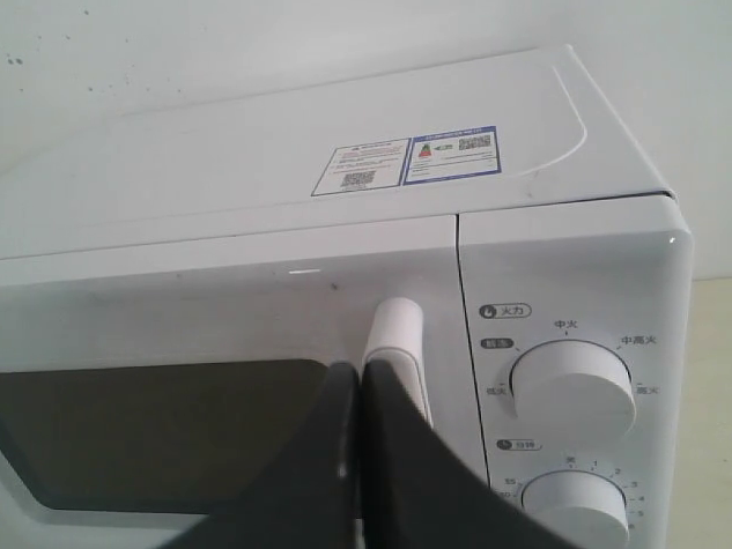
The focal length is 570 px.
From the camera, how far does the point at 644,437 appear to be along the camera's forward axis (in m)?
0.253

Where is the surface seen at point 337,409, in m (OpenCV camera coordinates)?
(-0.005, 0.022, 0.094)

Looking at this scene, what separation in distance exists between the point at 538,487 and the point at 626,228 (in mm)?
139

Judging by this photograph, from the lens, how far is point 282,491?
0.072 m

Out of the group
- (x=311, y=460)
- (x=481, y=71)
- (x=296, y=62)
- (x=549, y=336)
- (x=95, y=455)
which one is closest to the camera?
(x=311, y=460)

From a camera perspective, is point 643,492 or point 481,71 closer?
point 643,492

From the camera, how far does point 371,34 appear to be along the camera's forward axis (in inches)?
19.59

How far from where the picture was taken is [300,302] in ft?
0.806

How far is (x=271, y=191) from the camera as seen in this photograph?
30.5cm

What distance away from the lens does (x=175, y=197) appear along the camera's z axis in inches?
12.97

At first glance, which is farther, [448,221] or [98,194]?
[98,194]

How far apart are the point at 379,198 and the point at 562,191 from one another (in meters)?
0.081

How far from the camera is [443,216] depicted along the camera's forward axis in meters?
0.238

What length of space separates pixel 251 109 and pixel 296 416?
30.8 centimetres

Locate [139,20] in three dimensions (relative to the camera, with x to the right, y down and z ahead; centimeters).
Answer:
(-21.1, -23.7, 52.5)

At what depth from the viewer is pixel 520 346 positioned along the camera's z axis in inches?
9.34

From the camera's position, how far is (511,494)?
11.38 inches

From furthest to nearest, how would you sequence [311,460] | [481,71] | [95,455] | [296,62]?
1. [296,62]
2. [481,71]
3. [95,455]
4. [311,460]

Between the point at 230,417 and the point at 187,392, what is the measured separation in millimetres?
25

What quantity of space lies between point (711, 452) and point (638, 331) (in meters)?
0.272

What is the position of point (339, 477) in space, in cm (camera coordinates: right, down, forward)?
(-0.3, 2.6, 7.6)

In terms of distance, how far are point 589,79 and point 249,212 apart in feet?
0.774
